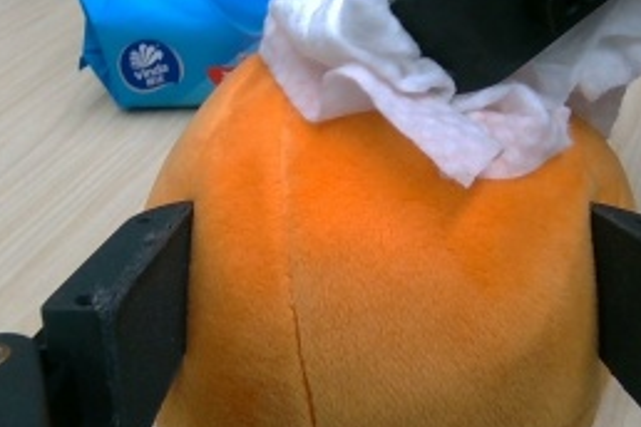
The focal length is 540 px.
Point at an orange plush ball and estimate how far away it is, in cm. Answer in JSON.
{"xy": [393, 373], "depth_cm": 6.9}
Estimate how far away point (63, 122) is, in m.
0.31
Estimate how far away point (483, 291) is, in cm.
7.3
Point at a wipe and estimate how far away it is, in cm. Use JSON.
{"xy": [351, 68], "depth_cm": 8.5}
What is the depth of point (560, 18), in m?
0.08
